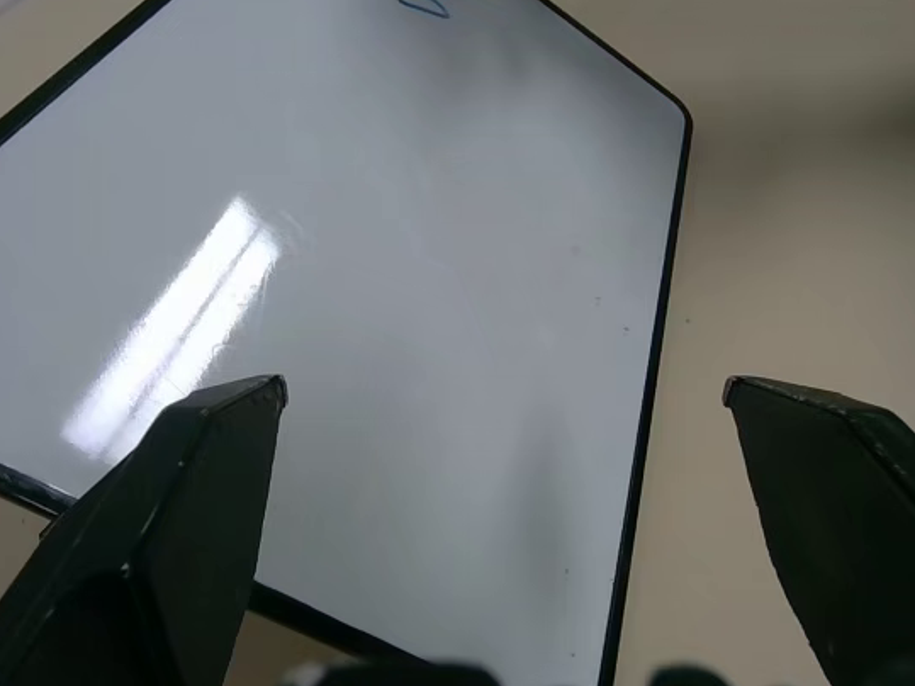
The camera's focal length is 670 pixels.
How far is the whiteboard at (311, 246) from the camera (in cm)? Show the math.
Physical size ≈ 20.1 cm
Edges: (33, 118), (642, 399)
Apparent size = √((642 - 33)² + (399 - 118)²) = 671 px
Distance = focal length × physical size / apparent size = 670 × 20.1 / 671 = 20.1 cm
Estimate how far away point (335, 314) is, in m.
0.191
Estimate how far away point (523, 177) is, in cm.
25.8
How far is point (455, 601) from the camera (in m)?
0.175
